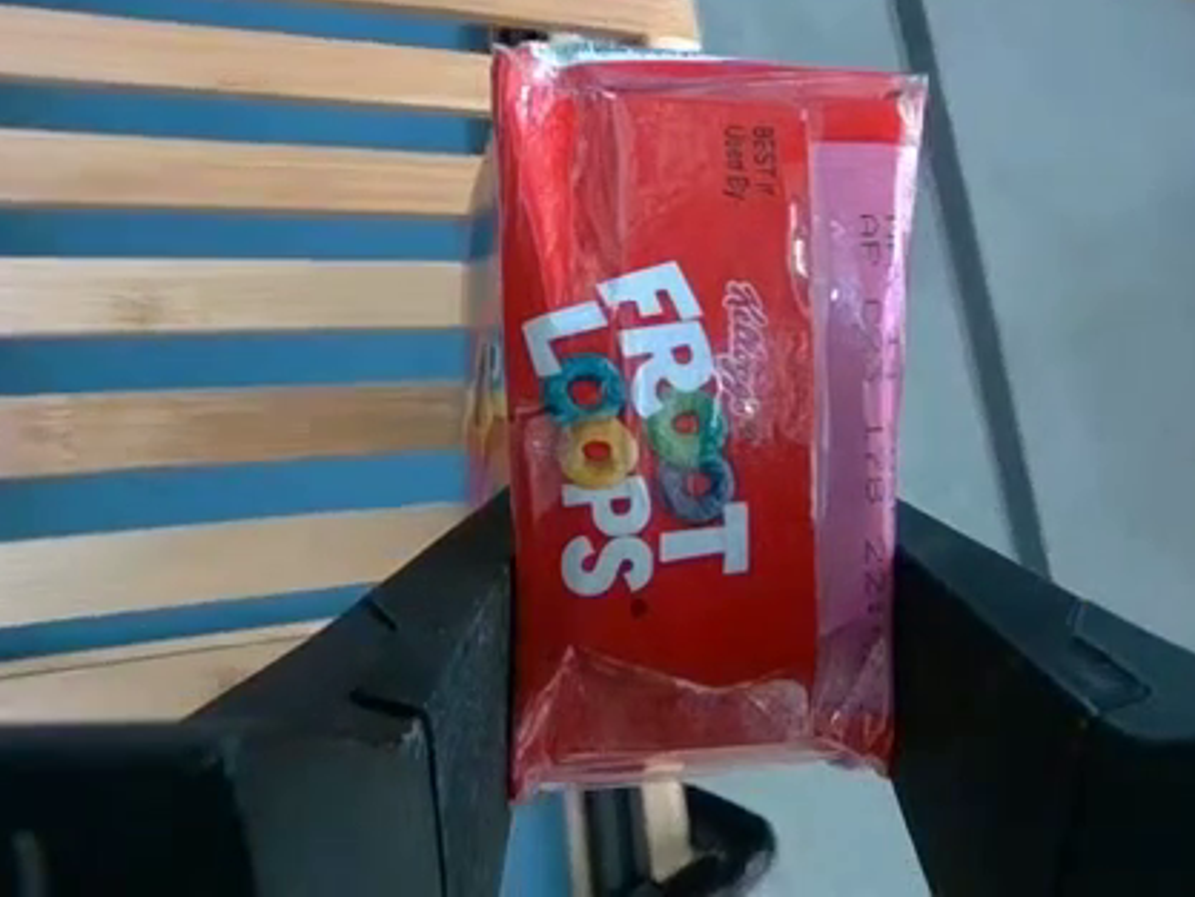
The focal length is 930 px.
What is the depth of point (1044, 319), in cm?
170.7
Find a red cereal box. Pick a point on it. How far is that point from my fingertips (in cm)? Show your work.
Where the fingertips would meet: pixel (713, 527), depth ≈ 10.9 cm
Red cereal box: pixel (692, 333), depth ≈ 8.5 cm
Ahead = object depth - fingertip depth = 8.5 - 10.9 = -2.4 cm
Right of the fingertips ≈ -0.4 cm
Down from the fingertips ≈ -2.2 cm
Straight-line distance = √(ahead² + right² + down²) = √((-2.4)² + (-0.4)² + (-2.2)²) = 3.3 cm
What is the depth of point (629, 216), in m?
0.08
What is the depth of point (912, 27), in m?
1.76
